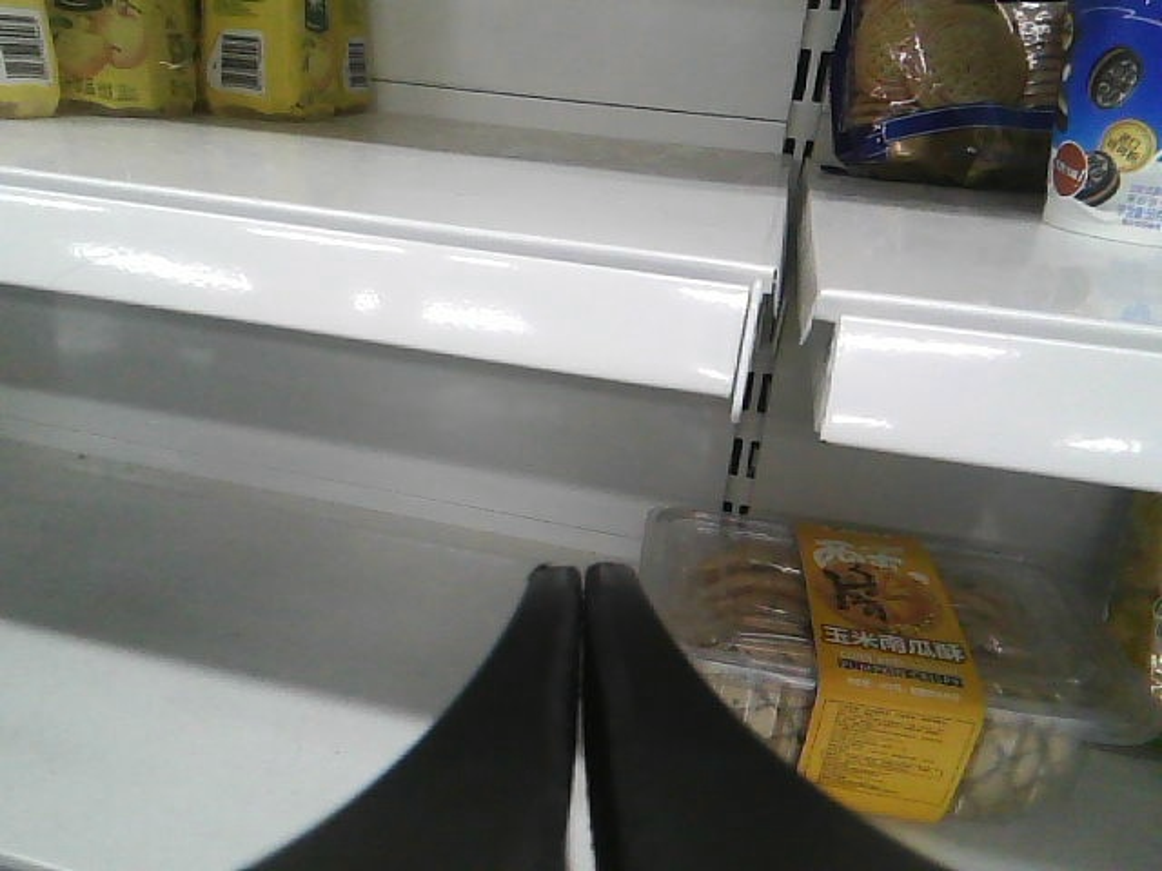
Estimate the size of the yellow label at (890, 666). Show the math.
True size ≈ 15.3 cm
Endpoints: (890, 535), (892, 813)
Size in pixels = √((892 − 890)² + (813 − 535)²) = 278 px
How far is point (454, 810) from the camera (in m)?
0.065
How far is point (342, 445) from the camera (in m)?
0.697
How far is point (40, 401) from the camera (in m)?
0.756
